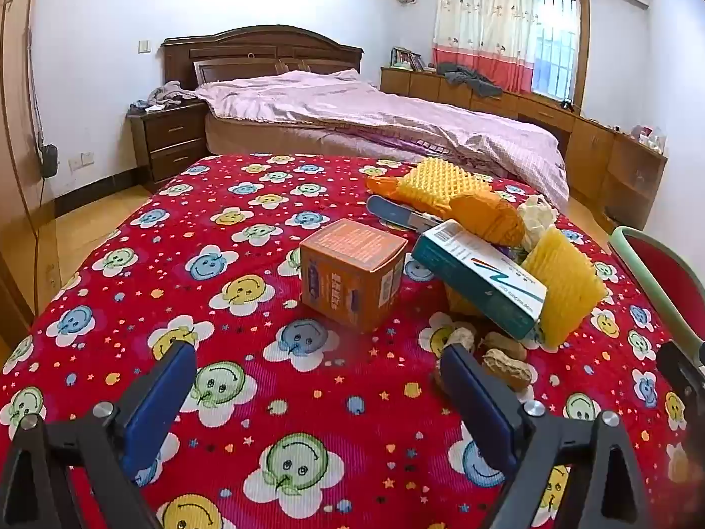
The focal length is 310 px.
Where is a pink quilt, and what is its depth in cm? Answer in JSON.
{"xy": [374, 116], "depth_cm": 111.5}
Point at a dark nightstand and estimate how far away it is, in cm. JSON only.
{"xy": [168, 141], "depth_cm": 156.2}
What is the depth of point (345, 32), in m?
2.552
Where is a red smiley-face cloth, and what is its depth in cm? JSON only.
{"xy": [244, 247], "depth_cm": 23.8}
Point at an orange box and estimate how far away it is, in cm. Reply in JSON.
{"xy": [352, 272], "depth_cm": 15.5}
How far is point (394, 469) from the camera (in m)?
0.105
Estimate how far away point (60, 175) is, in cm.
134.9
